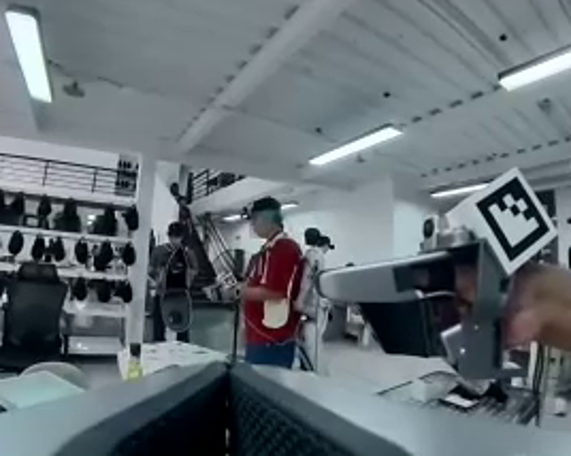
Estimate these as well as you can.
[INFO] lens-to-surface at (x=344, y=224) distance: 563 centimetres
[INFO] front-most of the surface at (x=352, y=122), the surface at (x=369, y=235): the surface at (x=352, y=122)
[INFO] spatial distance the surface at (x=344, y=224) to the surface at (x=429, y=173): 172 centimetres
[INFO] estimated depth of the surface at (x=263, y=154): 465 centimetres
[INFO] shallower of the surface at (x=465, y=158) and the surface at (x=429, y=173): the surface at (x=465, y=158)
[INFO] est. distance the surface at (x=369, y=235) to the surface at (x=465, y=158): 190 centimetres
